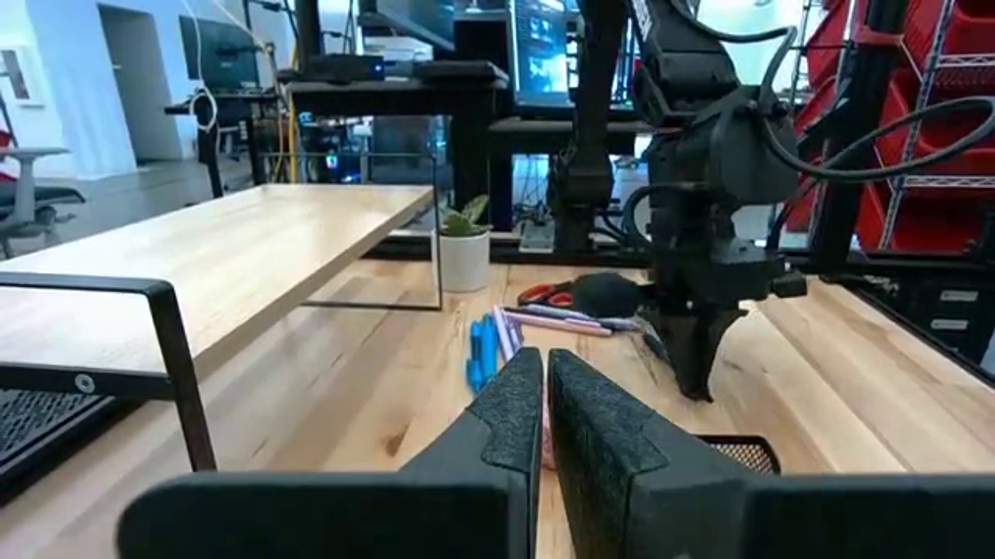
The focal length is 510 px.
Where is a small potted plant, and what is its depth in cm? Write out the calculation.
Location: (464, 235)
Edges: (461, 211), (461, 291)
Size in pixels = 291 - 211 = 80 px
Real size ≈ 10.3 cm
Depth = focal length · real size / size in pixels = 510 · 10.3 / 80 = 65.7 cm
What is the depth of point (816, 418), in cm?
39.8
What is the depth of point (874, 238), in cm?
192.7
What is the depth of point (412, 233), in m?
0.860
